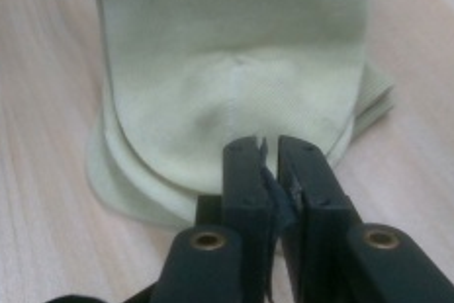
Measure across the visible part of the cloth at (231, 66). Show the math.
Actual size ≈ 7.0 cm
Opposite edges: (108, 76), (364, 56)
Apparent size = √((364 − 108)² + (76 − 56)²) = 257 px
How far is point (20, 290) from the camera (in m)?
0.121
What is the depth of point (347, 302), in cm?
6.9
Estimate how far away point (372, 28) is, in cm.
16.6
